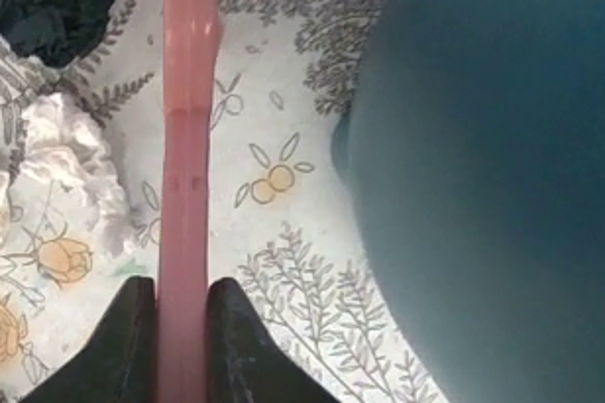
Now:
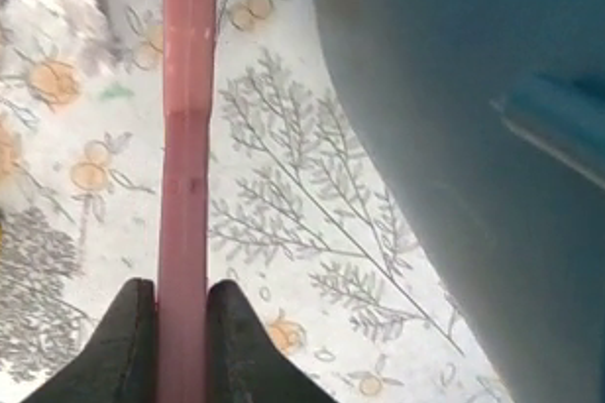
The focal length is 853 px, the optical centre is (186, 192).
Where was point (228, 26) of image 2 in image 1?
[249, 200]
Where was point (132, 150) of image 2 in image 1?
hidden
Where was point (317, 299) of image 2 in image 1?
out of view
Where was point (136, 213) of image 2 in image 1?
hidden
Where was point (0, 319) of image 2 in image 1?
out of view
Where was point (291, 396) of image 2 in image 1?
on the gripper
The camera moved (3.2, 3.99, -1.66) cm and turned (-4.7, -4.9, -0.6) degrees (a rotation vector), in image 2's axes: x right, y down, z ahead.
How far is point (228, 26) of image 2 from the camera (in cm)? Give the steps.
Same point in image 1: (249, 200)
Lens distortion: small
With the camera's turn undone = (249, 200) rotated by (4.7, 4.9, 0.6) degrees = (324, 131)
Parallax in y = 131 - 26 = 105 px
Pixels from centre = 131 - 192 = -61 px
Depth = (focal length * move down - pixels from centre * move ahead) / parallax = (853 * 3.99 - (-61) * (-1.66)) / 105 = (3403.47 - 101.26) / 105 = 3302.21 / 105 = 31.4 cm
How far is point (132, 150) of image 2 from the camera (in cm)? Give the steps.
Same point in image 1: hidden, so can't triangulate
Estimated depth ≈ 32.8 cm
